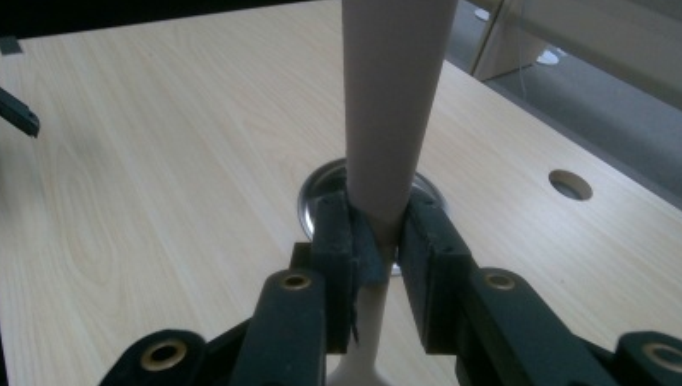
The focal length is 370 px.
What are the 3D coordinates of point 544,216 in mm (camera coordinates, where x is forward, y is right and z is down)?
(384, 211, 24)

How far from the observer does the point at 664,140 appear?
1.882 m

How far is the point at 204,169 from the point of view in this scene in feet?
1.211

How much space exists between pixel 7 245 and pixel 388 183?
341 millimetres

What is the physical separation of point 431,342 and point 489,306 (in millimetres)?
22

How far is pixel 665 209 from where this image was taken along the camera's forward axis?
1.373 feet

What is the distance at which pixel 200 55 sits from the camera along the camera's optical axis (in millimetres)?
517

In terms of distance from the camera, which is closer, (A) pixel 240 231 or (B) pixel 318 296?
(B) pixel 318 296

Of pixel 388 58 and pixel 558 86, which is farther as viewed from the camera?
pixel 558 86

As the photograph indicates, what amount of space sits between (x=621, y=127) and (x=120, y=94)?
228.3 cm

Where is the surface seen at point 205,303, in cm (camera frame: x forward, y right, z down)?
(27.6, -10.1, 8.3)

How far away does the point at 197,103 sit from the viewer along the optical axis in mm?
441

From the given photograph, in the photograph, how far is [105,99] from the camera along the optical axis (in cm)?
42.4

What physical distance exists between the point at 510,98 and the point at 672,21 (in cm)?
71.5

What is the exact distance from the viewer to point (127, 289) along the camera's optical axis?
27.5 cm

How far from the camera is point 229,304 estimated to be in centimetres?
27.7

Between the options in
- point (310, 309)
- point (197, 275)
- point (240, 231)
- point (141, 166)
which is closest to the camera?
point (310, 309)

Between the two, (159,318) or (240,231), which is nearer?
(159,318)

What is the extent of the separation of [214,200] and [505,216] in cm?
28.6

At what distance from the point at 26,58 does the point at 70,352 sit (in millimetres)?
409

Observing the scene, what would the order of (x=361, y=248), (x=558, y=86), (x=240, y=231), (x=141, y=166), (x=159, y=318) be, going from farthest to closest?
(x=558, y=86) > (x=141, y=166) > (x=240, y=231) > (x=159, y=318) > (x=361, y=248)

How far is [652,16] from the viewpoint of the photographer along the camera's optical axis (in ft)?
4.369

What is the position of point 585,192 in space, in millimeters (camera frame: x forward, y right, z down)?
(423, 279, -1)
